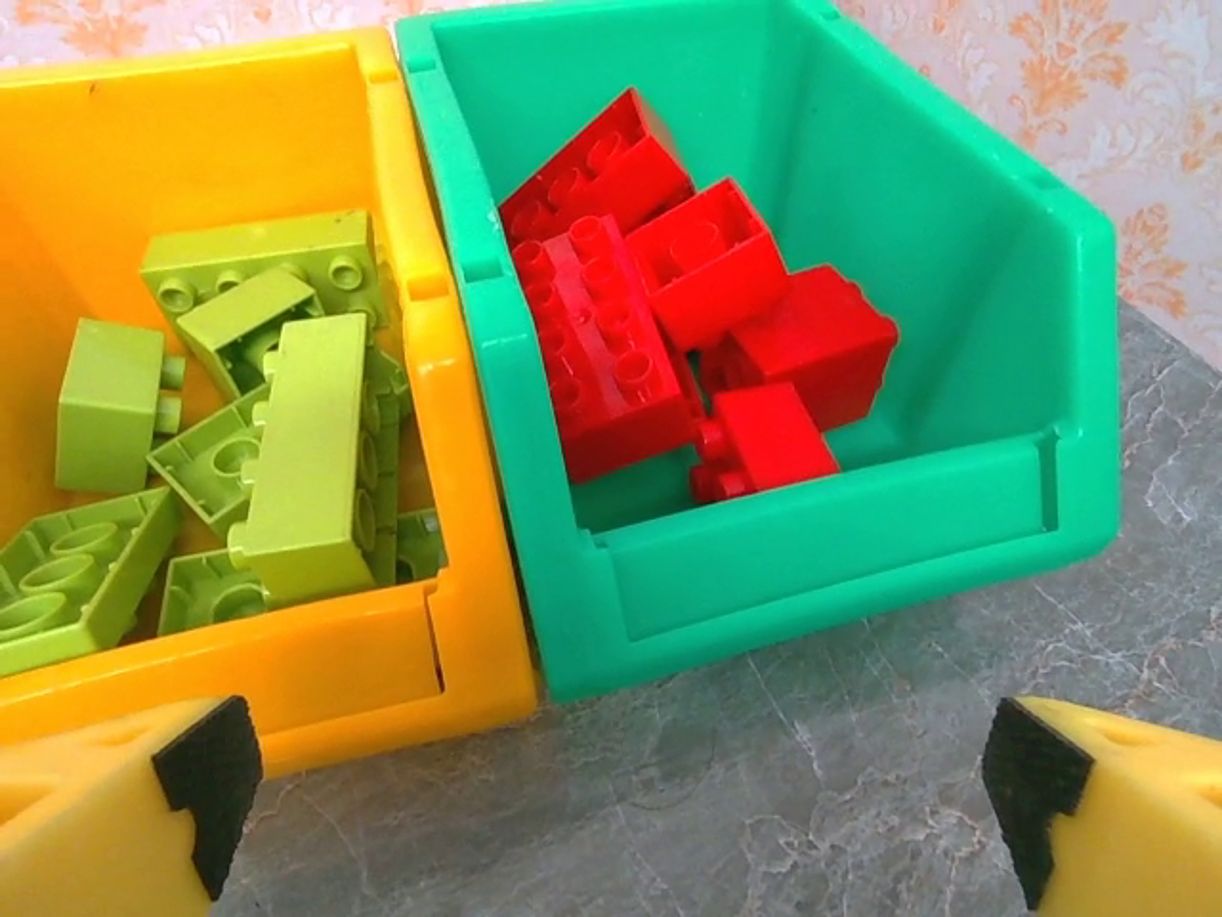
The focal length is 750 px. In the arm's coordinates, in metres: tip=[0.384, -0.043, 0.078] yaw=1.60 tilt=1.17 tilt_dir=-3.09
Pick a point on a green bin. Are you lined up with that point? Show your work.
Green bin: at (821, 545)
Where the gripper would land if it went straight down: (636, 856)
Error right in the image ≈ 0.036 m
Error up in the image ≈ 0.043 m
Image right, in the arm's axes = (cos(yaw), sin(yaw)) = (cos(1.60), sin(1.60)) = (-0.029, 1.000)
Image up, in the arm's axes = (-sin(yaw), cos(yaw)) = (-1.000, -0.029)
Move = error right × image right + error up × image up = 0.036 × (-0.029, 1.000) + 0.043 × (-1.000, -0.029) = (-0.044, 0.035) m
Goal = tip + move = (0.384, -0.043) + (-0.044, 0.035) = (0.340, -0.008) m
Distance to move = √((-0.044)² + 0.035²) = 0.056 m
Lined up (within 0.02 m)? 0.056 ≥ 0.02, so no
